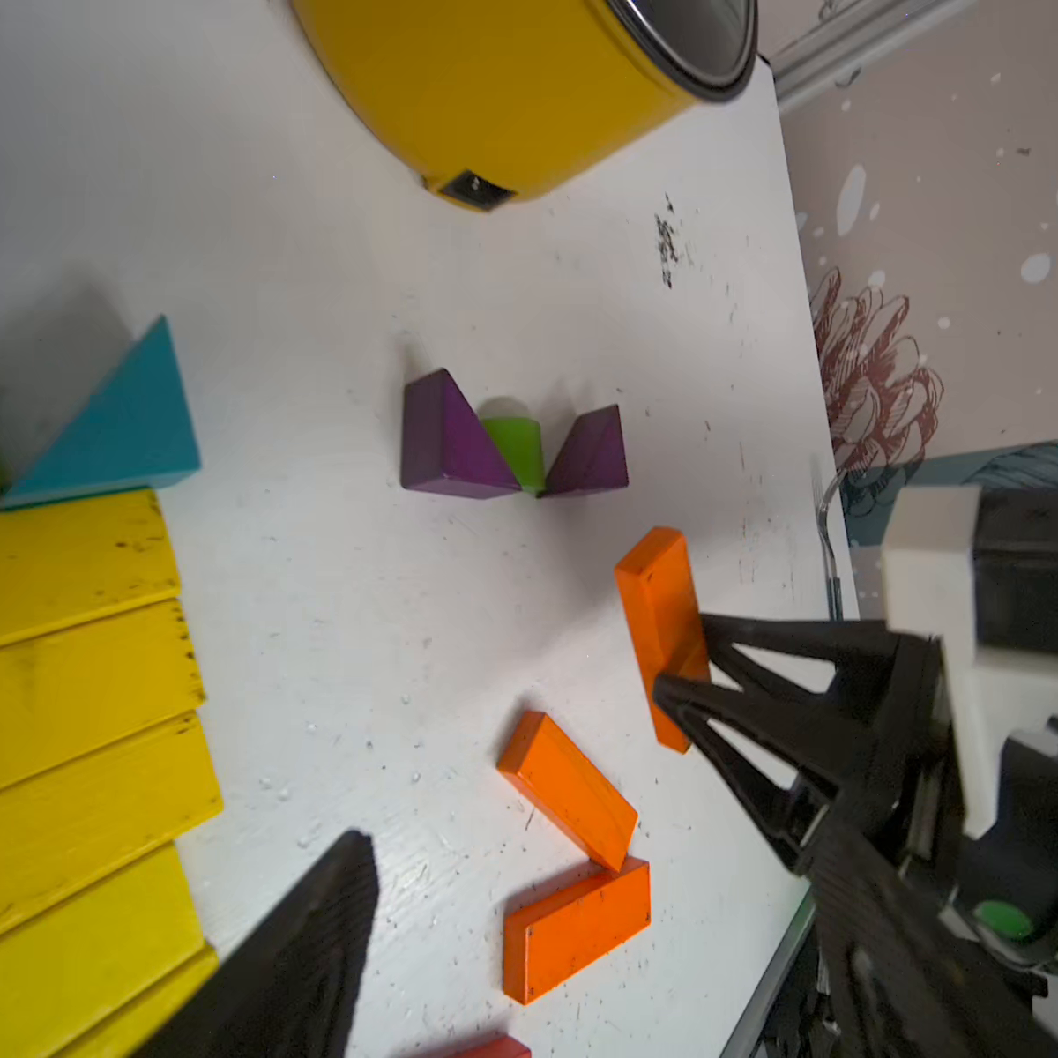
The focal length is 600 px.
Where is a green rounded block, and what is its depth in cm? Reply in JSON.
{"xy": [512, 431], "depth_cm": 27.0}
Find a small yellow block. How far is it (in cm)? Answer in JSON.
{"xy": [148, 799], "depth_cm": 15.7}
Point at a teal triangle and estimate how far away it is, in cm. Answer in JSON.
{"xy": [124, 446], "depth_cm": 15.0}
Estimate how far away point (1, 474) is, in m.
0.15
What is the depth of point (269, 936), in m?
0.07
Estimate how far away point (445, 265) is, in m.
0.27
